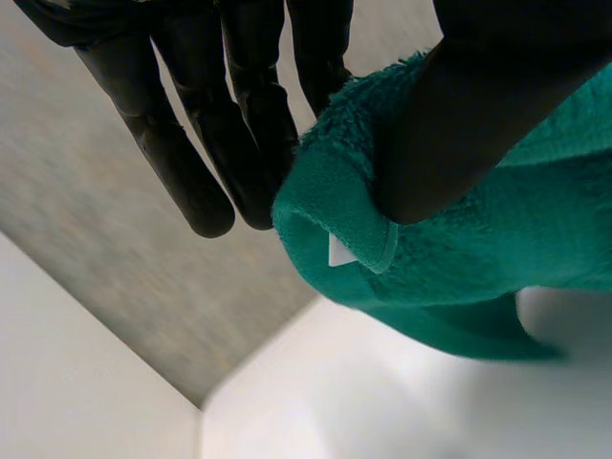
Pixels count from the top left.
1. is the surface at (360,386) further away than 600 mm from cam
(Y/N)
N
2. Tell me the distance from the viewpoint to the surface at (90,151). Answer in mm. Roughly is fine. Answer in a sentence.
Measured from the camera, the surface at (90,151) is 580 mm away.
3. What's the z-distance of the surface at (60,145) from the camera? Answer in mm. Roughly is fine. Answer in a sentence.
The z-distance from the camera to the surface at (60,145) is 569 mm.
